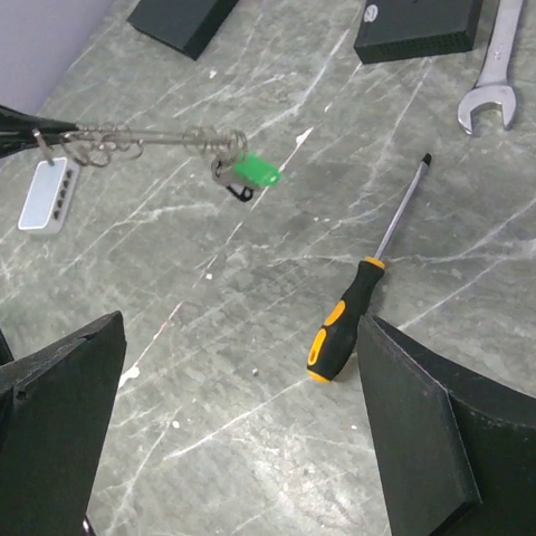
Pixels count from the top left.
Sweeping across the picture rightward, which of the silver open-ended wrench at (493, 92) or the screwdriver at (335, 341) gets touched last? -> the silver open-ended wrench
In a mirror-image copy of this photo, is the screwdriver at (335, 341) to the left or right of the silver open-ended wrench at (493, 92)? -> right
